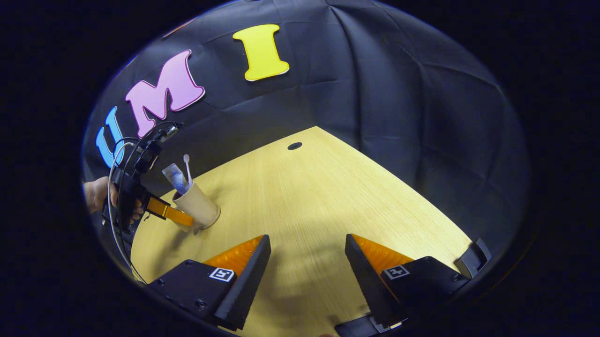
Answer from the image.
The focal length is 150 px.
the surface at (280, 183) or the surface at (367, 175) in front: The surface at (367, 175)
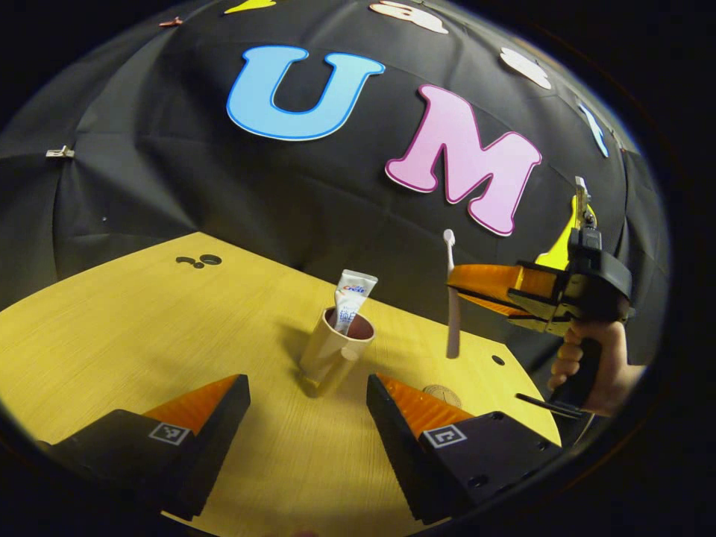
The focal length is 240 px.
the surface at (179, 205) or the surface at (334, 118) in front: The surface at (334, 118)
